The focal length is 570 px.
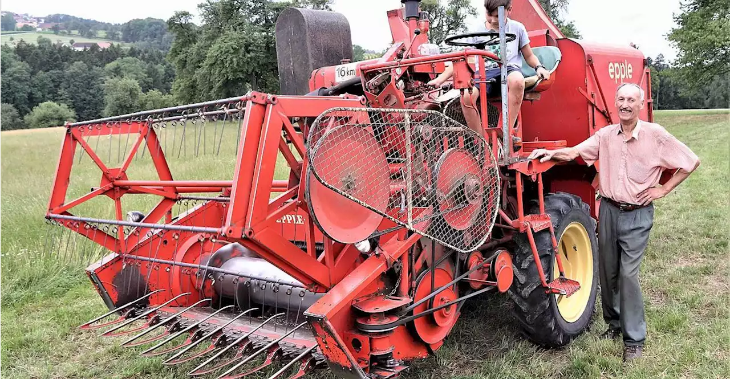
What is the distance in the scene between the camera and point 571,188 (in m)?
5.04

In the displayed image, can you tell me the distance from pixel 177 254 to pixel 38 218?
4.28 meters

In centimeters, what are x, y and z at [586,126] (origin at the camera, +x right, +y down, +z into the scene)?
(170, -49, 436)

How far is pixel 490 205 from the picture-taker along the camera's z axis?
3229mm

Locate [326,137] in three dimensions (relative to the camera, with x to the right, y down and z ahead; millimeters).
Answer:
(-166, -227, 2449)

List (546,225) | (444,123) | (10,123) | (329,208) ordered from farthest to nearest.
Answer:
(10,123), (546,225), (444,123), (329,208)

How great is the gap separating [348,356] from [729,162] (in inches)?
473

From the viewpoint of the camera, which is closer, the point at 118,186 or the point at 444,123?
the point at 444,123

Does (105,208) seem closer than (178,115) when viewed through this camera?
No

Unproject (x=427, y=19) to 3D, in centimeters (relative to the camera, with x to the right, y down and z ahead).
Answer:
(51, -140, 465)

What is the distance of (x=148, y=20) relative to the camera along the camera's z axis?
5922cm

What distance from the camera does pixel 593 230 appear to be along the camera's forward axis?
4316 millimetres

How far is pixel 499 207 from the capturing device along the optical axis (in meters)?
3.66

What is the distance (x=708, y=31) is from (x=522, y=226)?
83.3 ft

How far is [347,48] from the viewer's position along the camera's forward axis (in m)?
5.89

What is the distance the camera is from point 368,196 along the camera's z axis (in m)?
2.63

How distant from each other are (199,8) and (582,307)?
36130 mm

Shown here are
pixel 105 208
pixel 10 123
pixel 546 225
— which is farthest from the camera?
pixel 10 123

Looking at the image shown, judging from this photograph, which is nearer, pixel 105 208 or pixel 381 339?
pixel 381 339

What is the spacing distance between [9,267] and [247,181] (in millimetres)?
4755

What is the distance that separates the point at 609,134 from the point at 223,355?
307cm

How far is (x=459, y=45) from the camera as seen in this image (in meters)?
3.56

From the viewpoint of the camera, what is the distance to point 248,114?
246 centimetres
